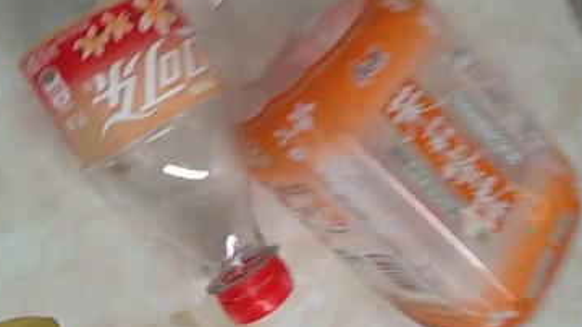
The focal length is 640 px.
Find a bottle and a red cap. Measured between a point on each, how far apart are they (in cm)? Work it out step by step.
Bottle: at (117, 63), depth ≈ 21.3 cm
Red cap: at (257, 290), depth ≈ 24.1 cm
Difference in the image plane ≈ 9.4 cm
Depth difference = 24.1 - 21.3 = 2.8 cm
Distance = √(difference in the image plane² + depth difference²) = √(9.4² + 2.8²) = 9.8 cm
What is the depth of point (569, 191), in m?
0.282
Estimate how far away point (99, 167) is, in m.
0.223
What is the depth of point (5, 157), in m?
0.248
